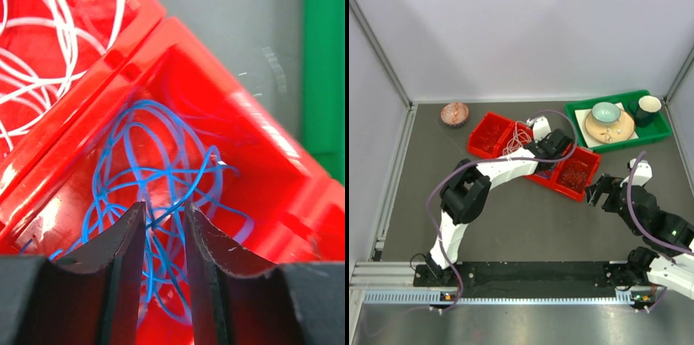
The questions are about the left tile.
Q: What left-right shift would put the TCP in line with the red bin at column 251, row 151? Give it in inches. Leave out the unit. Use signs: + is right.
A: 2.0
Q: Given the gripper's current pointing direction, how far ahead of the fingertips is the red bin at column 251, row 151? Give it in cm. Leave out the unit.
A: 3.6
